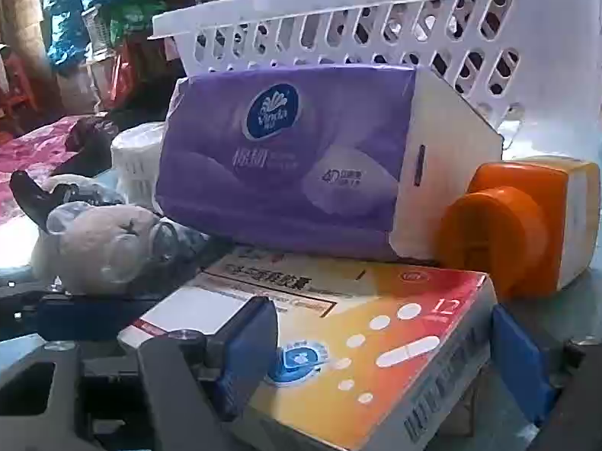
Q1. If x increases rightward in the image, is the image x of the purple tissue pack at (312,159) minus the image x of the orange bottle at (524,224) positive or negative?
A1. Negative

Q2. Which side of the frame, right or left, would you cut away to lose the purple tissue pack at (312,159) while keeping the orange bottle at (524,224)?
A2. Left

